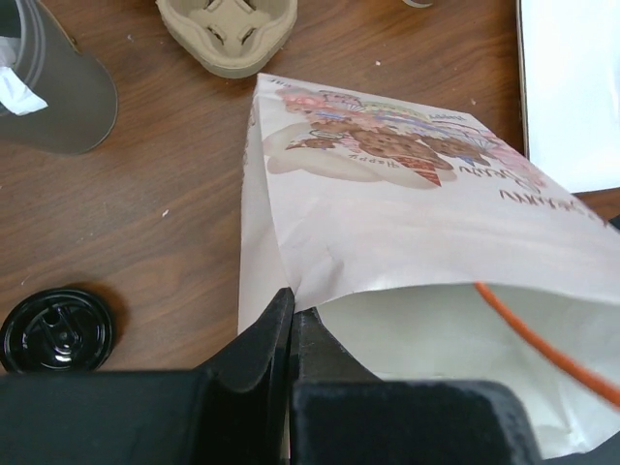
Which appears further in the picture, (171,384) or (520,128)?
(520,128)

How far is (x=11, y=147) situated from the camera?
1.161 feet

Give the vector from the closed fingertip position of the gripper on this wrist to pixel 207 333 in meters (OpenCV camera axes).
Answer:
(-0.107, 0.080, 0.252)

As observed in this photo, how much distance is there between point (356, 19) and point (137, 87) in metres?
0.239

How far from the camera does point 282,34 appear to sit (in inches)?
12.90

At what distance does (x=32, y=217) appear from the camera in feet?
1.185

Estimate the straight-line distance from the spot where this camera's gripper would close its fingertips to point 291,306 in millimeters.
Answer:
26

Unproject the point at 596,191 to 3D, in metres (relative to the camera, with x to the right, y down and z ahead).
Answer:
(0.354, -0.056, 0.472)

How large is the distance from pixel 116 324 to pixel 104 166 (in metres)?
0.159

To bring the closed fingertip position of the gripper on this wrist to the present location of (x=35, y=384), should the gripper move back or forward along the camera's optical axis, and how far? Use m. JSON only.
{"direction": "back", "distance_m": 0.115}

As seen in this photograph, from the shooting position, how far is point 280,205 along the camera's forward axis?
15.2cm

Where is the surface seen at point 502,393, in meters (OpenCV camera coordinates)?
(0.017, 0.015, 0.034)

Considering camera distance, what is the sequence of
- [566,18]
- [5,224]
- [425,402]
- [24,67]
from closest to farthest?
[425,402] → [24,67] → [5,224] → [566,18]

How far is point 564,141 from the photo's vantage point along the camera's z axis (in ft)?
1.417

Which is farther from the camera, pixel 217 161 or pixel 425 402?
pixel 217 161

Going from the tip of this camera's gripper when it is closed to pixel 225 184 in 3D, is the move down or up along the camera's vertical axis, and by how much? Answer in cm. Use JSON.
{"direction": "up", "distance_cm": 7.7}

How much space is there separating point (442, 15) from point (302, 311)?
1.405 ft

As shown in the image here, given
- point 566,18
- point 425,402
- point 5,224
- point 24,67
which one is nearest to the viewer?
point 425,402

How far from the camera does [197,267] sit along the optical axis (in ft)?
1.288

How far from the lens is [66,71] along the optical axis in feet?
0.862

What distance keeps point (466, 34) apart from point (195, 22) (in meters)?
0.298

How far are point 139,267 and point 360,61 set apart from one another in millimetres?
319

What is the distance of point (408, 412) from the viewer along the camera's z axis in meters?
0.032

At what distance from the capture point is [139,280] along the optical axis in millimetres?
383

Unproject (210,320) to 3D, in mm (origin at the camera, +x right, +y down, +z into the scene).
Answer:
(-112, 90, 400)

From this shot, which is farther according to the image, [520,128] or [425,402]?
[520,128]

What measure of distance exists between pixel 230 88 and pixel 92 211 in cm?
18.4
